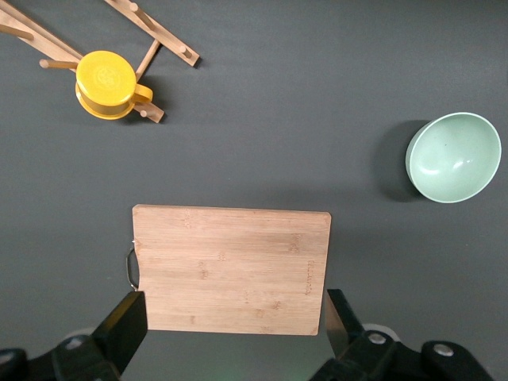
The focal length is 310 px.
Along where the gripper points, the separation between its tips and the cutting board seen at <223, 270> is 37 cm.
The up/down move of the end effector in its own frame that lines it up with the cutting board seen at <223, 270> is 10 cm down.
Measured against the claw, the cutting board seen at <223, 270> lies left.
